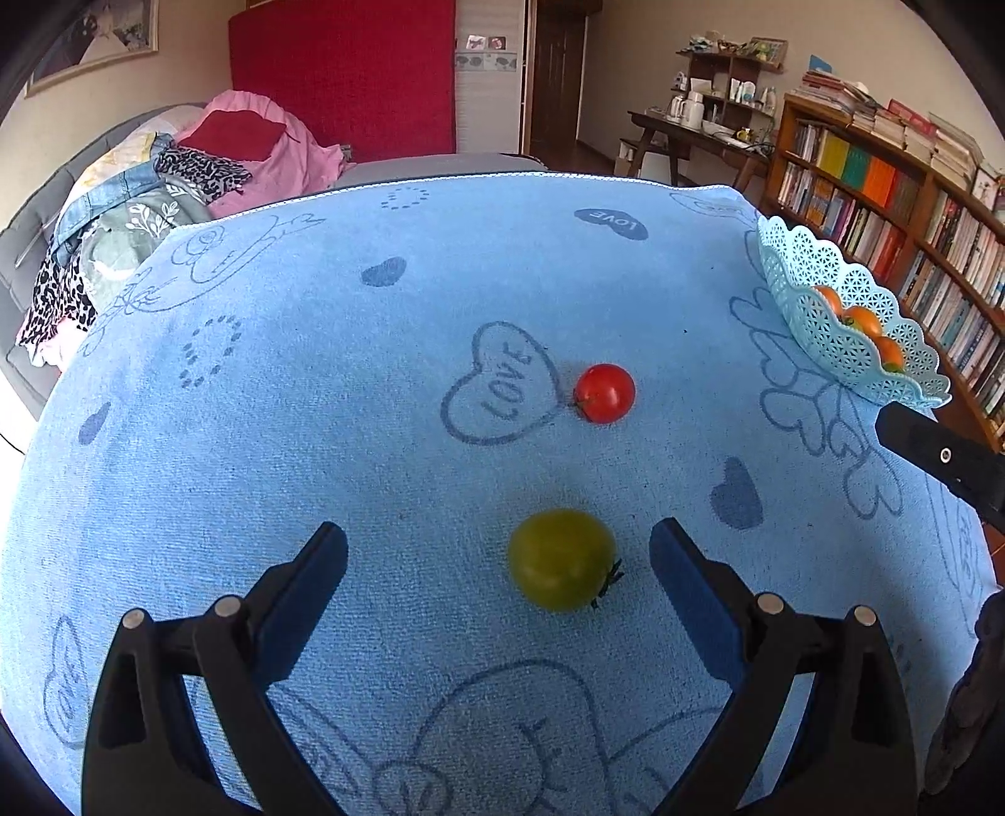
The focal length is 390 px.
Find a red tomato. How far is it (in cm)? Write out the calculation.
Position in the image: (605, 389)
Opposite edges: (584, 372), (625, 413)
Apparent size = √((625 − 584)² + (413 − 372)²) = 58 px
Real size ≈ 2.6 cm
Depth = focal length × real size ÷ apparent size = 390 × 2.6 ÷ 58 = 17.5 cm
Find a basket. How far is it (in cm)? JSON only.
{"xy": [797, 262], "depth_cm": 25.9}
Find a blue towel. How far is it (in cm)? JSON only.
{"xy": [371, 361], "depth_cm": 19.3}
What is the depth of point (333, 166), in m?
1.544
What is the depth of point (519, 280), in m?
0.244
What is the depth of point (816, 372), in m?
0.203
